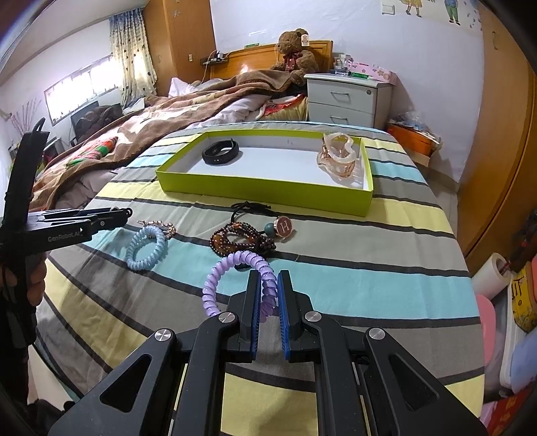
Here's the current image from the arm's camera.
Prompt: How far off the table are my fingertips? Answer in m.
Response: Around 0.028 m

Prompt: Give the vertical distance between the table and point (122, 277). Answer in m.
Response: Around 0.000 m

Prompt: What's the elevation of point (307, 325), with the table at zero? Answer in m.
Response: Around 0.064 m

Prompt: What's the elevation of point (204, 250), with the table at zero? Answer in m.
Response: Around 0.000 m

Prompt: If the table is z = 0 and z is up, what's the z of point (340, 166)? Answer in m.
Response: Around 0.025 m

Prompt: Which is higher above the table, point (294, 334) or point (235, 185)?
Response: Point (294, 334)

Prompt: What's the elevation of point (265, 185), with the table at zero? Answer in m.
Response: Around 0.025 m

